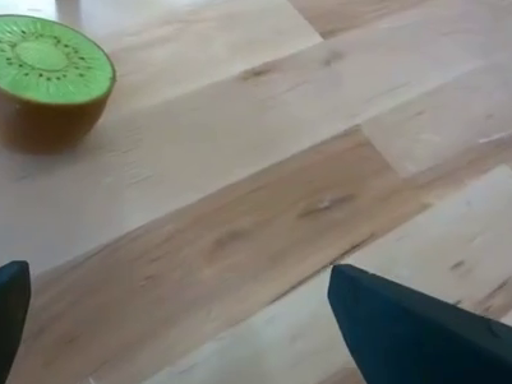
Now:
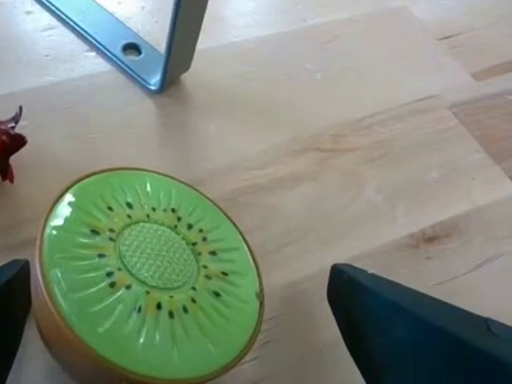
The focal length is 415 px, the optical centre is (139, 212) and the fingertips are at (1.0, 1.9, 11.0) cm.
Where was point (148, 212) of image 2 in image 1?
[37, 36]
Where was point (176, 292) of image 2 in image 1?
[53, 71]
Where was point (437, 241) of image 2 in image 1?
[262, 75]
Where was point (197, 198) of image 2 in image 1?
[75, 34]
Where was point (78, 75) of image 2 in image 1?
out of view
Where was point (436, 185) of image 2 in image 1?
[264, 39]
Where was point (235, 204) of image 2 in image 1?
[116, 57]
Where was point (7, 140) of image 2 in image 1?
out of view
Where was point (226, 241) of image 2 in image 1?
[91, 54]
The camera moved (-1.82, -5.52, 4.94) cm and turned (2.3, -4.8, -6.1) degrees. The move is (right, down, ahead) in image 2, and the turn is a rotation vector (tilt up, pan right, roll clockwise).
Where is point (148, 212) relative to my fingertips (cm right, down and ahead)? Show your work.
In image 1: (37, 36)
Lens distortion: small
Without the rotation = (37, 36) rotated by (-2.3, 4.8, 6.1) degrees = (92, 50)
Disparity in y = 50 - 212 = -162 px
Pixels from centre = 50 - 212 = -162 px
Depth = (focal length × move down - pixels from centre × move ahead) / disparity = (415 × (-5.52) - (-162) × 4.94) / (-162) = (-2290.8 - (-800.28)) / (-162) = -1490.52 / (-162) = 9.2 cm
Right of the camera = (x - centre x) × depth / focal length = (148 - 139) × 9.2 / 415 = 0.2 cm
Down from the camera = (y - centre y) × depth / focal length = (212 - 212) × 9.2 / 415 = 0.0 cm
Offset = (right, down, depth) - fingertips = (0.2, 0.0, 9.2) - (1.0, 1.9, 11.0) = (-0.8, -1.9, -1.8) cm
Between the fingers? no
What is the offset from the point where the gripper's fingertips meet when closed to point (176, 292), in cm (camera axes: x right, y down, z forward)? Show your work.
In image 1: (53, 71)
Lens distortion: small
Without the rotation = (53, 71) rotated by (-2.3, 4.8, 6.1) degrees = (104, 85)
Disparity in y = 85 - 292 = -207 px
Pixels from centre = 85 - 212 = -127 px
Depth = (focal length × move down - pixels from centre × move ahead) / disparity = (415 × (-5.52) - (-127) × 4.94) / (-207) = (-2290.8 - (-627.38)) / (-207) = -1663.42 / (-207) = 8.0 cm
Right of the camera = (x - centre x) × depth / focal length = (176 - 139) × 8.0 / 415 = 0.7 cm
Down from the camera = (y - centre y) × depth / focal length = (292 - 212) × 8.0 / 415 = 1.5 cm
Offset = (right, down, depth) - fingertips = (0.7, 1.5, 8.0) - (1.0, 1.9, 11.0) = (-0.3, -0.4, -3.0) cm
Between the fingers? maybe
